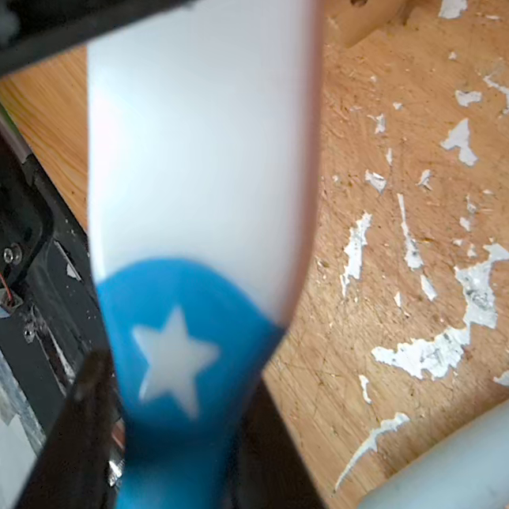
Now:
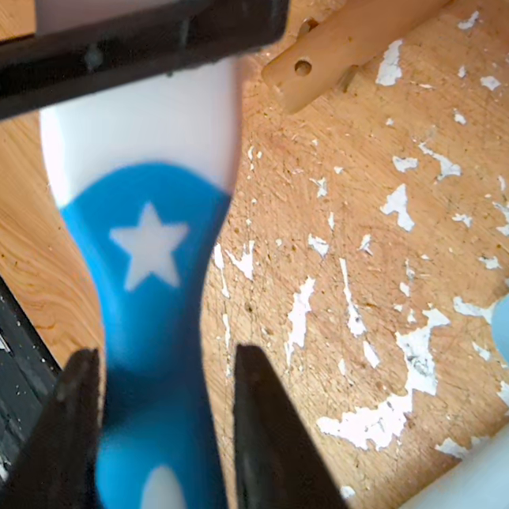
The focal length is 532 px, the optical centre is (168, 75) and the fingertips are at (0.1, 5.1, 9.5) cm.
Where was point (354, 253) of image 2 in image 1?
[412, 188]
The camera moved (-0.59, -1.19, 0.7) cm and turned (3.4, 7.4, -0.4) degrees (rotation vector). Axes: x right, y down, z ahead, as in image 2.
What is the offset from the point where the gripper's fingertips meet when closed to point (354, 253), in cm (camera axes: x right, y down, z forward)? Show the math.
Same point in image 1: (412, 188)
Lens distortion: small, but non-square pixels can throw off triangulation
Estimated depth ≈ 22.8 cm
Right of the camera ≈ 8.0 cm
Down from the camera ≈ 7.1 cm
From the fingertips = (right, down, depth) − fingertips = (8.0, 7.1, 22.8) − (0.1, 5.1, 9.5) = (7.9, 2.0, 13.3) cm
Is that point where the fingertips would close? no
